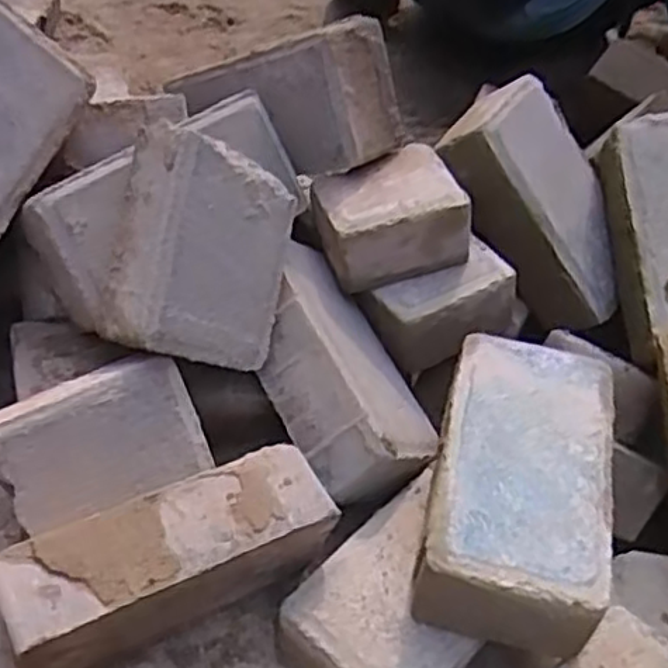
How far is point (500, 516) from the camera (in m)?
0.525
